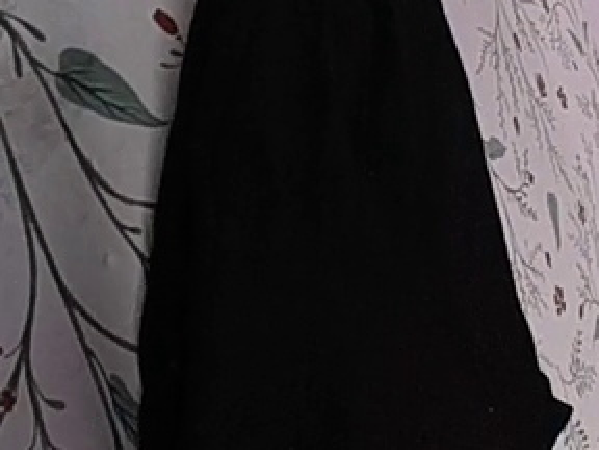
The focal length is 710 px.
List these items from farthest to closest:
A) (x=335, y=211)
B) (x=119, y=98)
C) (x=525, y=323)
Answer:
1. (x=525, y=323)
2. (x=335, y=211)
3. (x=119, y=98)

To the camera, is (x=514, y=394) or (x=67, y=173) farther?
(x=514, y=394)

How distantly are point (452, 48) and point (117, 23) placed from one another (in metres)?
0.171

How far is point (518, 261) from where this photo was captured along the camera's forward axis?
0.319 m

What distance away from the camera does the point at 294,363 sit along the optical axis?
18.3 cm

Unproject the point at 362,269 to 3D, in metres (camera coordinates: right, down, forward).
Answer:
(0.019, 0.014, 0.214)

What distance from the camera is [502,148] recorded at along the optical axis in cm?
32.8

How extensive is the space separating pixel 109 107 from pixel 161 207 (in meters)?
0.026

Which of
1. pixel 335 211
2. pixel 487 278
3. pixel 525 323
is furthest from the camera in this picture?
pixel 525 323

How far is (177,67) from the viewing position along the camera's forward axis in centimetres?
17.4

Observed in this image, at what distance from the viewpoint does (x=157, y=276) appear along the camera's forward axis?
157mm

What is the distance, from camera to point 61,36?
0.482ft

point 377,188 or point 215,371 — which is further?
point 377,188

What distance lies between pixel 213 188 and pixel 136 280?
0.031 m

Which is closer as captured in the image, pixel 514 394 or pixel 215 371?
pixel 215 371

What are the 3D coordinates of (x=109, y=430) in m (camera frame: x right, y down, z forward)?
(-0.038, 0.043, 0.140)

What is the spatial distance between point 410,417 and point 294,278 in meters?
0.068

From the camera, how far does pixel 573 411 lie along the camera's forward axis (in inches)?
13.31

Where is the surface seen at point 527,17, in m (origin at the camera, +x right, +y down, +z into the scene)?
(0.143, -0.123, 0.410)

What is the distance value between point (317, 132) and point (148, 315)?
79 mm

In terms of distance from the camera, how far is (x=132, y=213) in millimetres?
155

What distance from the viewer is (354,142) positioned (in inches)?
8.71

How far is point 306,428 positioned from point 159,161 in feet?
0.259
